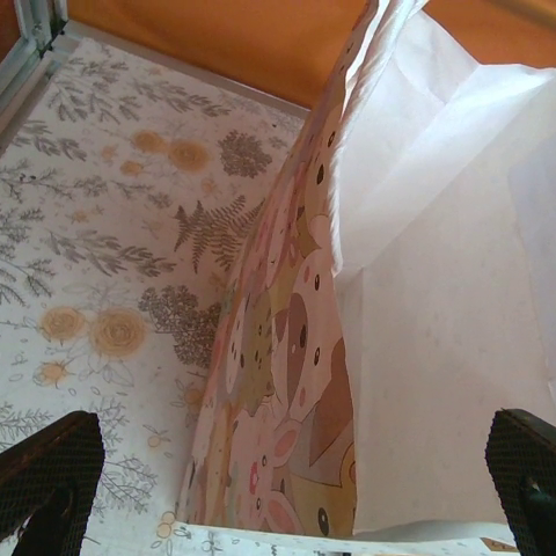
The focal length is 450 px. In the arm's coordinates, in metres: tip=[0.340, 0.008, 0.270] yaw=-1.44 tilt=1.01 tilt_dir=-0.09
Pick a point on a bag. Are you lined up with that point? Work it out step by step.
Bag: pixel (438, 275)
Going straight down, the gripper lands at: (171, 501)
Gap right in the image ≈ 0.131 m
Gap up in the image ≈ 0.118 m
Image right, in the arm's axes = (cos(yaw), sin(yaw)) = (cos(-1.44), sin(-1.44)) = (0.130, -0.991)
Image up, in the arm's axes = (-sin(yaw), cos(yaw)) = (0.991, 0.130)
Move = gap right · image right + gap up · image up = 0.131 · (0.130, -0.991) + 0.118 · (0.991, 0.130) = (0.134, -0.114) m
New position = tip + move = (0.340, 0.008) + (0.134, -0.114) = (0.474, -0.106) m
Length of the move = √(0.134² + (-0.114)²) = 0.176 m
Lined up (within 0.02 m)? 0.176 ≥ 0.02, so no
